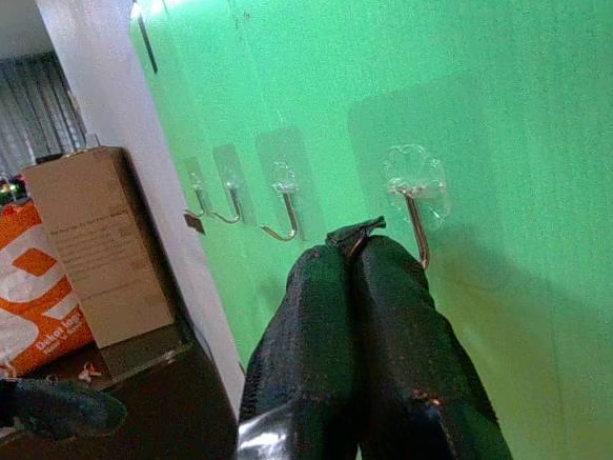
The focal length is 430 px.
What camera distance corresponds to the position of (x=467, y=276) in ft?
0.384

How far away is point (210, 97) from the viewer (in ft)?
0.866

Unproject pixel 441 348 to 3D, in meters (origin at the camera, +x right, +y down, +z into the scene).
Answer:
(0.020, 0.018, 0.064)

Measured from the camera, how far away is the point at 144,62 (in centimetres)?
40.5

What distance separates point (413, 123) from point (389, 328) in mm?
68

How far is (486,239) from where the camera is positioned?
0.350ft

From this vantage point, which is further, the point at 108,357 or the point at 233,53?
the point at 108,357

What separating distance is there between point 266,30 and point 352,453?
6.27 inches

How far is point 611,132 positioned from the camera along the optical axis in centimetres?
7.3

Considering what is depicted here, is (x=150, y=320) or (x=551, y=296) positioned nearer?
(x=551, y=296)

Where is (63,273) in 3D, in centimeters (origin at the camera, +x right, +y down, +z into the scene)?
(-49.9, 8.8, 86.9)

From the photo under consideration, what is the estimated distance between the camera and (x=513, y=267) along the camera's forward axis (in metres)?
0.103

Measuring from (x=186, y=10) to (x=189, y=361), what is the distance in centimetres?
70.9

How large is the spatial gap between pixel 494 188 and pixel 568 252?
0.83 inches

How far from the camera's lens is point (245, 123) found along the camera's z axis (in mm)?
227

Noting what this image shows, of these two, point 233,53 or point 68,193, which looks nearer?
point 233,53

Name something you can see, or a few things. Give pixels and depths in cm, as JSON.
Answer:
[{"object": "keys", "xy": [356, 233], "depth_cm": 10.6}]

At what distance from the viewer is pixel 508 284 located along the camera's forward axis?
10.6cm
